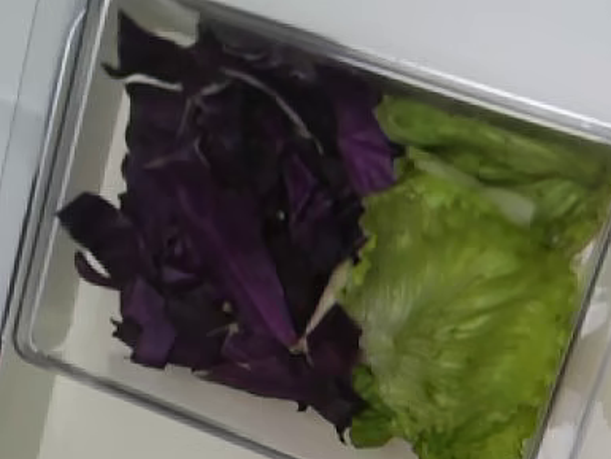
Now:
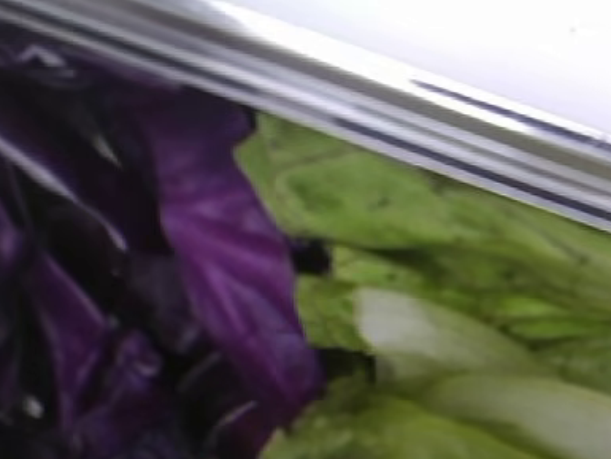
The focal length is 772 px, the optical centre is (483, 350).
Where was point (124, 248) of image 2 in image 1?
[322, 153]
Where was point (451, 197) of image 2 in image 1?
[455, 117]
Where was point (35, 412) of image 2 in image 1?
[281, 217]
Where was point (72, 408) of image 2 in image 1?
[295, 220]
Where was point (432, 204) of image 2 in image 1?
[448, 120]
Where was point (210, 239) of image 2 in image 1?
[357, 148]
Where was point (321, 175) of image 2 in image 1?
[405, 114]
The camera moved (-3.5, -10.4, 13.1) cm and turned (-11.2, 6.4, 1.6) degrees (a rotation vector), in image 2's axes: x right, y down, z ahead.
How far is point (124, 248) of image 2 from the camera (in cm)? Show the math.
Match in image 1: (322, 153)
Lens distortion: small
Corrected for the turn = (322, 153) rotated by (11.2, -6.4, -1.6) degrees = (205, -22)
Disparity in y = -22 - 248 = -270 px
Pixels from centre = -22 - 350 = -372 px
Depth = (focal length * move down - pixels from centre * move ahead) / disparity = (772 * (-10.4) - (-372) * 13.1) / (-270) = (-8028.8 - (-4873.2)) / (-270) = -3155.6 / (-270) = 11.7 cm
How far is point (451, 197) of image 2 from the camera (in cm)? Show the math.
Match in image 1: (455, 117)
Lens distortion: small
Corrected for the turn = (455, 117) rotated by (11.2, -6.4, -1.6) degrees = (352, -62)
Disparity in y = -62 - 197 = -259 px
Pixels from centre = -62 - 350 = -412 px
Depth = (focal length * move down - pixels from centre * move ahead) / disparity = (772 * (-10.4) - (-412) * 13.1) / (-259) = (-8028.8 - (-5397.2)) / (-259) = -2631.6 / (-259) = 10.2 cm
